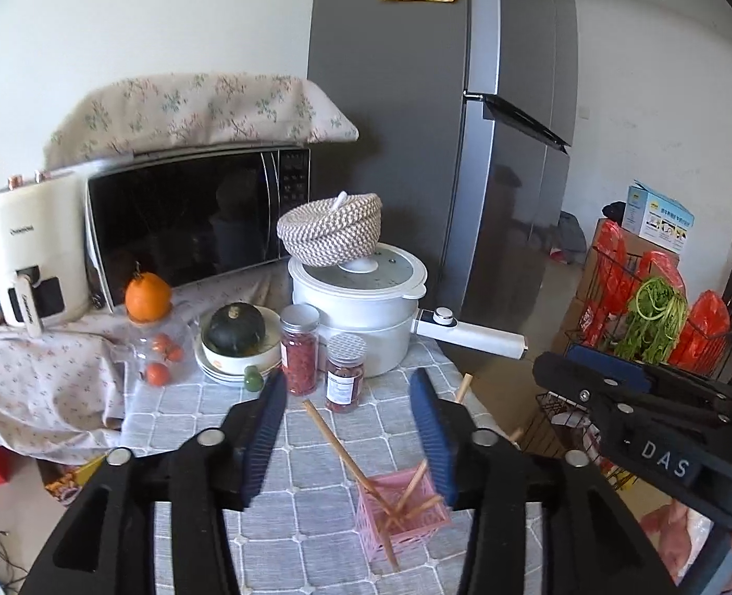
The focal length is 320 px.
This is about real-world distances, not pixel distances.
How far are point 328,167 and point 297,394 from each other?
656mm

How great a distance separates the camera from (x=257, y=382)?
0.454m

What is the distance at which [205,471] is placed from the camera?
6.4 centimetres

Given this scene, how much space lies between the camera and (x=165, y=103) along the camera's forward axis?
0.374 metres

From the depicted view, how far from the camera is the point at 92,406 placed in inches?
18.45

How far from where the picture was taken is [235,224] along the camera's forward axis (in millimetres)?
588

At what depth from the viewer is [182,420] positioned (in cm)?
42.5

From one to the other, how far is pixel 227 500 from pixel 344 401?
1.414 feet

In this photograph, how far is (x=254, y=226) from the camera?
0.621 meters

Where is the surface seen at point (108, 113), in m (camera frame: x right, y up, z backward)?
(-0.386, 0.281, -0.305)

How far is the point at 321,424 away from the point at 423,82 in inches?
26.67

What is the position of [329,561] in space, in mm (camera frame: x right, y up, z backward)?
(-38, -309, -279)

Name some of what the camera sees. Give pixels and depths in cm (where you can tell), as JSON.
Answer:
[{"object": "long handle", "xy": [483, 338], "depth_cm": 53.4}, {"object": "fridge", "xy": [429, 114], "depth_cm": 59.9}, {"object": "squash", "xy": [236, 338], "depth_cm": 49.7}, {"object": "small pink slotted holder", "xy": [403, 515], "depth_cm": 28.9}, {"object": "grey checked tablecloth", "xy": [299, 572]}, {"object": "microwave", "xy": [195, 223], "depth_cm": 52.6}]

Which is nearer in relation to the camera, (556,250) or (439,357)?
(439,357)

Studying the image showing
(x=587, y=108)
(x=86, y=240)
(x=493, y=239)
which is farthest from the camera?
(x=587, y=108)

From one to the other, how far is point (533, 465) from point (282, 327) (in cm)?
41.8

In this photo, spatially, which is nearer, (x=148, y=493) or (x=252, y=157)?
(x=148, y=493)

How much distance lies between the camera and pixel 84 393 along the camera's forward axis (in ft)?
1.461
